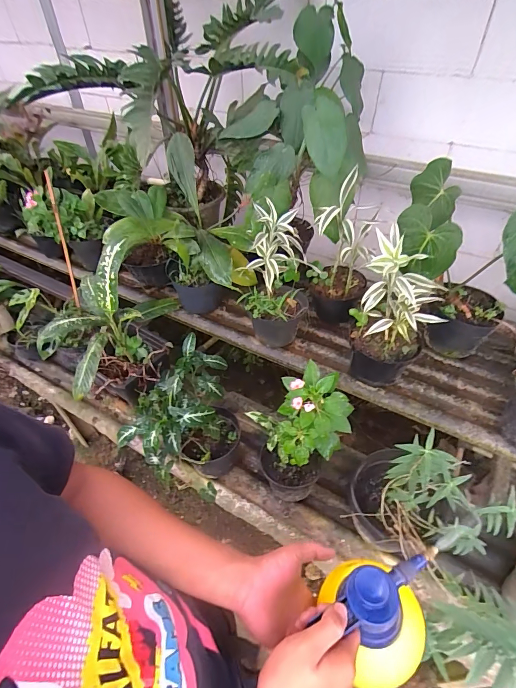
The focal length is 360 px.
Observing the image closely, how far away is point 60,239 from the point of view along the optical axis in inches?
52.55

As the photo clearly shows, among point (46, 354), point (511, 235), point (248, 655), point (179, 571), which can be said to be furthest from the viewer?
point (46, 354)

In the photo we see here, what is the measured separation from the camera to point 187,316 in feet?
4.030

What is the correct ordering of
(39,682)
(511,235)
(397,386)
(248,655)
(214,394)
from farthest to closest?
(214,394) > (397,386) > (511,235) > (248,655) > (39,682)

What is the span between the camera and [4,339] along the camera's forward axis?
5.089ft

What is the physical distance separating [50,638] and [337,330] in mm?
1062

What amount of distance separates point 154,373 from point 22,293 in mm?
678

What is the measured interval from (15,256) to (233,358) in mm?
1434

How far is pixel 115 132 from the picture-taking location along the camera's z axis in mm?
1675

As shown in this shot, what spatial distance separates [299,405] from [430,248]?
17.98 inches

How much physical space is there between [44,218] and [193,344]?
75.8cm

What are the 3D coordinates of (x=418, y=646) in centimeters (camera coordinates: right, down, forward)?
(19.7, 37.2, 44.6)

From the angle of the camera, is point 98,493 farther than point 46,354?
No

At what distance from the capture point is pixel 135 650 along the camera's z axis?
11.33 inches

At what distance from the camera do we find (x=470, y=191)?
3.557 feet

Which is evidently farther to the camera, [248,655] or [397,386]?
[397,386]

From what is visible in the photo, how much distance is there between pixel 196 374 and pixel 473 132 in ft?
4.192

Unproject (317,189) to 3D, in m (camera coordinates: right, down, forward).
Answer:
(0.165, -0.431, 1.013)

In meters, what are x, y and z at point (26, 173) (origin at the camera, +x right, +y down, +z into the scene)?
(-0.988, -0.729, 1.545)

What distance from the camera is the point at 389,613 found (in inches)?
14.58

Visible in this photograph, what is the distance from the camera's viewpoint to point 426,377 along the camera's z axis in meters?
1.025

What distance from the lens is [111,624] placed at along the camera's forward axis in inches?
10.99
